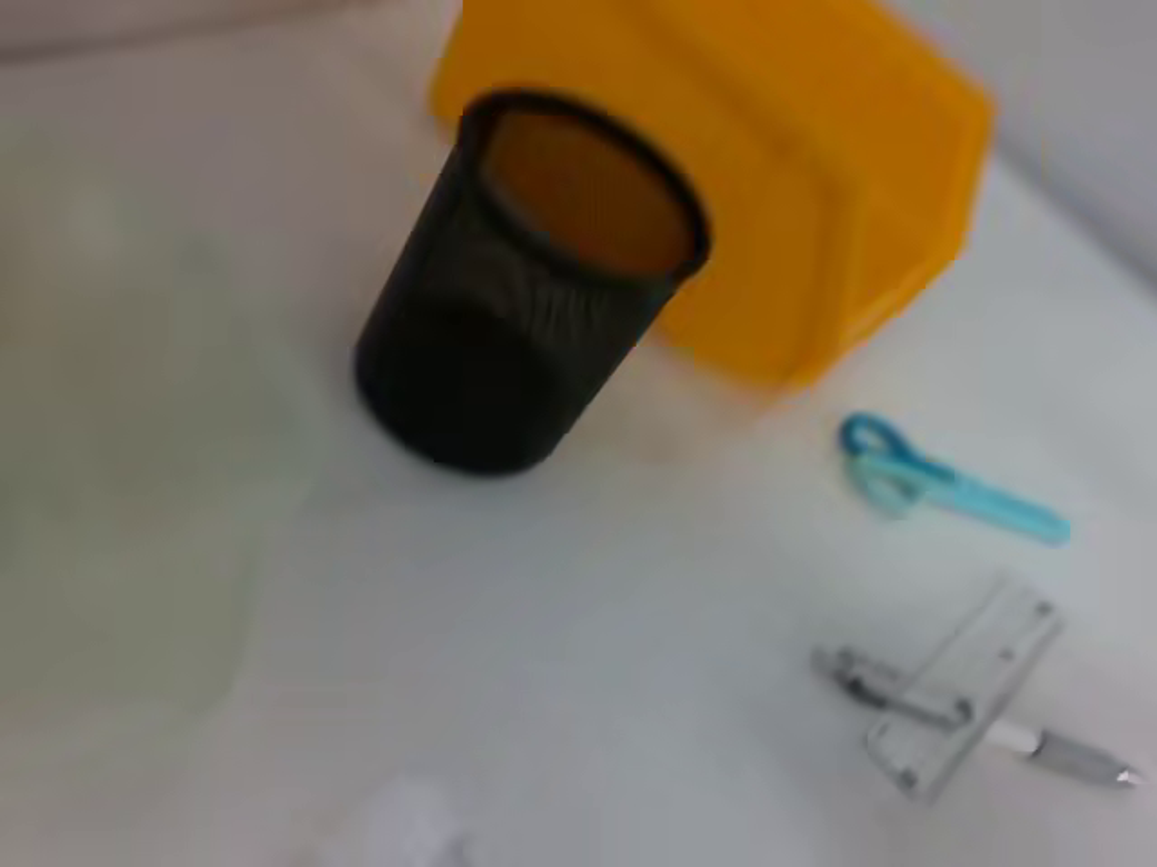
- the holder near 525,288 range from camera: 31 centimeters.
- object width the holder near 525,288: 8 centimeters.
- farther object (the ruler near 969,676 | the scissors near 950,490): The scissors.
